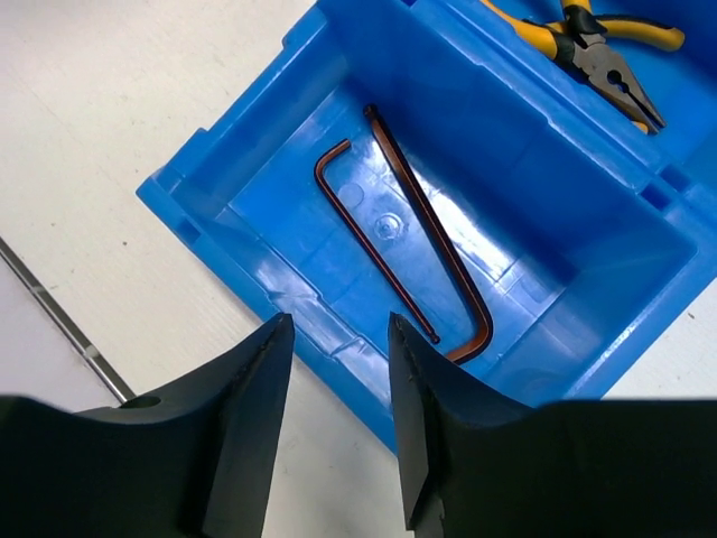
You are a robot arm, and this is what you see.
Give the depth of the surface at x=481, y=30 relative to the camera. [inches] Tell me briefly. -> About 7.2in.
How far is the surface at x=272, y=247 from me, looking through this camera? [inches] Tell me briefly. -> 11.8in or so.
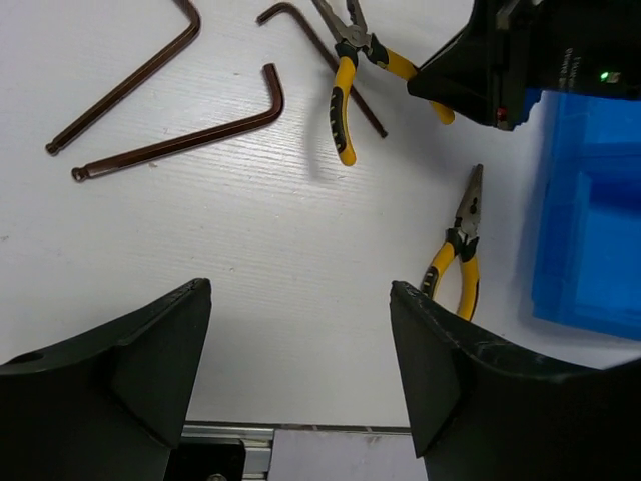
Give the depth of the surface at x=431, y=66 relative to the camera. [inches] Tell me briefly. -> About 11.2in.
How far is the surface at x=600, y=308 from me, looking through this camera? [inches] Tell me briefly. -> 16.8in or so.
